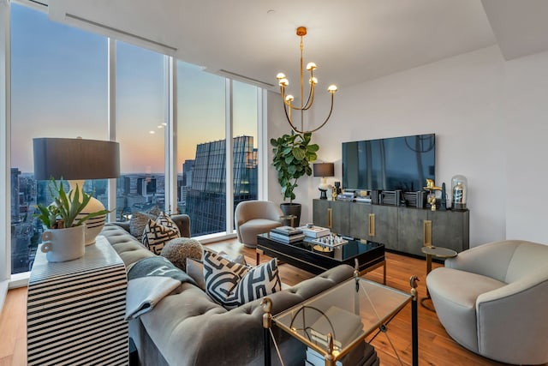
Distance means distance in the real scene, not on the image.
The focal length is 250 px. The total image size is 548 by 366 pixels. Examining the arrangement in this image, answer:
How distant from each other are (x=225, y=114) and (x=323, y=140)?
205 cm

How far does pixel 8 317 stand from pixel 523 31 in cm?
525

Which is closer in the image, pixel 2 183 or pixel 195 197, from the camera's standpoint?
pixel 2 183

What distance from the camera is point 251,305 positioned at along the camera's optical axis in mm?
1060

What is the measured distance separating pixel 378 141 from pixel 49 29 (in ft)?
15.8

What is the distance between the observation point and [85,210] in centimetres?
153

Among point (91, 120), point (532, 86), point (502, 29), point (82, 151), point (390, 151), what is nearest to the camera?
point (82, 151)

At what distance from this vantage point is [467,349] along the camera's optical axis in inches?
69.7

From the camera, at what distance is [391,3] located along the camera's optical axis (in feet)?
7.93

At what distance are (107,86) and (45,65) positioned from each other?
0.63 m

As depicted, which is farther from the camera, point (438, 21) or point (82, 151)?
point (438, 21)

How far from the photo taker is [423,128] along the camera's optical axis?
3.90 metres

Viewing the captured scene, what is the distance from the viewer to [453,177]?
11.7 feet

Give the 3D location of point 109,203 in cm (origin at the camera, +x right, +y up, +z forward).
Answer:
(-226, -28, 346)

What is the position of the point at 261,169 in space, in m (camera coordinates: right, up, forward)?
(-0.26, 0.29, 5.33)

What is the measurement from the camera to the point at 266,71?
412 centimetres

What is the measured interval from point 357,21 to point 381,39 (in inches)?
22.0

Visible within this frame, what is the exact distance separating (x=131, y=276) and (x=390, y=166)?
395 centimetres

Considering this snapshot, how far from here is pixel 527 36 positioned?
7.72 ft

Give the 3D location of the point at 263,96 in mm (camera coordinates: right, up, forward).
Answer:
(-225, 1819, 5297)

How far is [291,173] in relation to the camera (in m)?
4.99

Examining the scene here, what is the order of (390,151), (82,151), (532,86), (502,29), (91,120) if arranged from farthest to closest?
1. (390,151)
2. (91,120)
3. (532,86)
4. (502,29)
5. (82,151)
